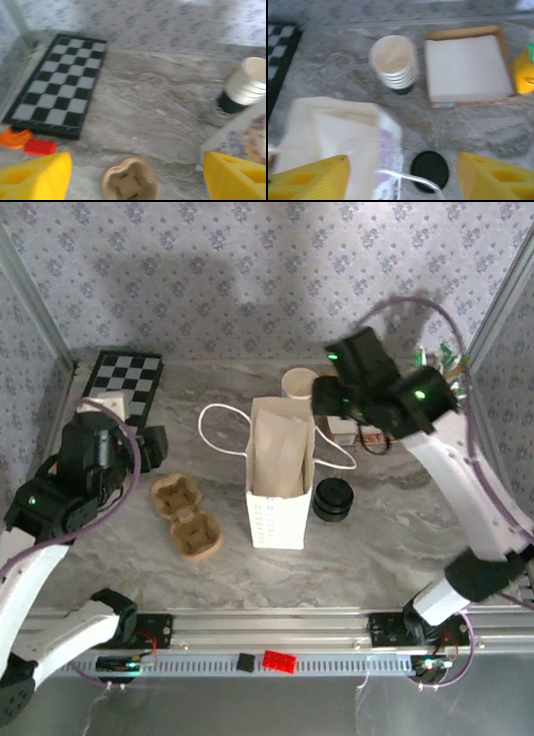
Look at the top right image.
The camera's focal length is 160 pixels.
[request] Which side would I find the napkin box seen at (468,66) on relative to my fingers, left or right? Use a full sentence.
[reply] Measured against the claw, the napkin box seen at (468,66) lies right.
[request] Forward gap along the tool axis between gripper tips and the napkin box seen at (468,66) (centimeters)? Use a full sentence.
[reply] Along the gripper's pointing direction, the napkin box seen at (468,66) lies ahead of the fingertips by 38.0 cm.
